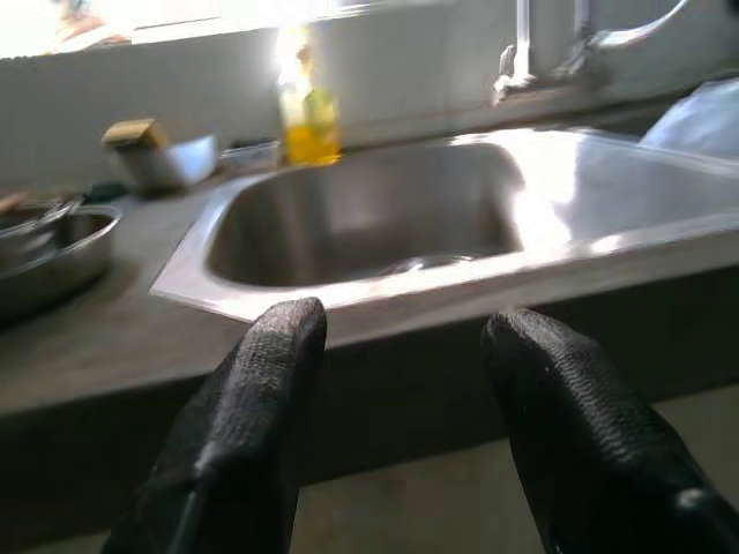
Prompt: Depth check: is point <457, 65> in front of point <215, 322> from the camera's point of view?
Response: no

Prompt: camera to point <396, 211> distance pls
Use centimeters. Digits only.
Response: 71.1

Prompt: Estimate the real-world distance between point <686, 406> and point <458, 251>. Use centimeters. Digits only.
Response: 49.9

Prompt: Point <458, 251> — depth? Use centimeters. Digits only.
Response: 73.6

